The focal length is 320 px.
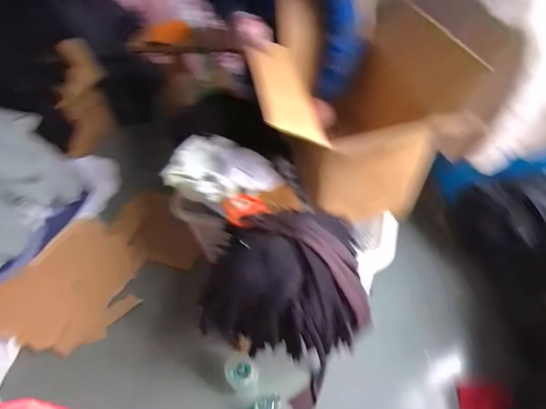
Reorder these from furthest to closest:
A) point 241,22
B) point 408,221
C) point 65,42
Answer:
point 65,42 → point 408,221 → point 241,22

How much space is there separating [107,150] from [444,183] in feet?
5.029

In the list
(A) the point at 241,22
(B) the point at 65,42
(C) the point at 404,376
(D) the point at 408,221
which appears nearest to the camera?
(A) the point at 241,22

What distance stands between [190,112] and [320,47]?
2.479ft

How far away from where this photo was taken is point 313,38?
3.205 feet

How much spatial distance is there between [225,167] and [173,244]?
0.766m

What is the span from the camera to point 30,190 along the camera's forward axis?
1.182m

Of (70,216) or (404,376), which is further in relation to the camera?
(70,216)

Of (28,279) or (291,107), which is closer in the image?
(291,107)

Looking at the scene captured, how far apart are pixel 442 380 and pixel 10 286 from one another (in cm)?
152.3

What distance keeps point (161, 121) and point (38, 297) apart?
0.924 meters

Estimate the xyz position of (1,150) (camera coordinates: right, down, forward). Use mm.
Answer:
(-932, -186, 1113)

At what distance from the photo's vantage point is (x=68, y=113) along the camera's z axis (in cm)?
158.6

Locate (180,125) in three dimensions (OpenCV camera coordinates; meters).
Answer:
(-0.444, -0.383, 1.561)

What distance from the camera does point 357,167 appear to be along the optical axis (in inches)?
32.40

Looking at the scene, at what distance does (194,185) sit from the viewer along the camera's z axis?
781 millimetres

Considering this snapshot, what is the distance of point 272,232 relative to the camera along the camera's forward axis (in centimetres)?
62.8

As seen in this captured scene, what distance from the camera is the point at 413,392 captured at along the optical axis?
2.924 ft

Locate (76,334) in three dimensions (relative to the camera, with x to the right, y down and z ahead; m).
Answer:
(-0.787, 0.522, 1.294)

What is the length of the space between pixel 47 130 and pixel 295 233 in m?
1.310

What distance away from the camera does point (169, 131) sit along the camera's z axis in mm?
1610

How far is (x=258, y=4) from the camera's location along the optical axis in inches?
35.79

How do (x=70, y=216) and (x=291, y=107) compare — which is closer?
(x=291, y=107)
